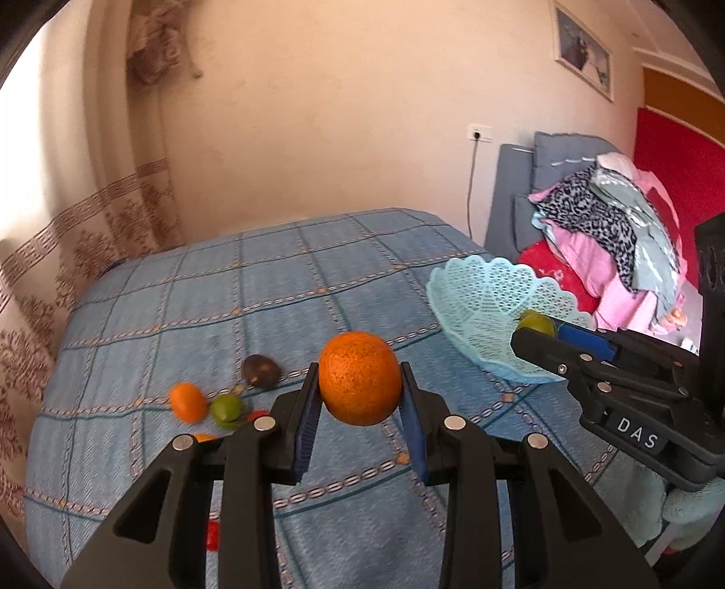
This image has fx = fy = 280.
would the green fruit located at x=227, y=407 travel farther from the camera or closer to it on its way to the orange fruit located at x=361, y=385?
closer

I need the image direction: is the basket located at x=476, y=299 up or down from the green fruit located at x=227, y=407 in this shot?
up

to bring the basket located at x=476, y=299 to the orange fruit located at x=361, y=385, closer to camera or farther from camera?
closer

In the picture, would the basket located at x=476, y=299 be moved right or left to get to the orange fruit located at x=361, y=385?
left

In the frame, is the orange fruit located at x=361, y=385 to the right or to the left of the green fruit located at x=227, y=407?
right

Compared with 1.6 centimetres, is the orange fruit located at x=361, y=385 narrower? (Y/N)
N

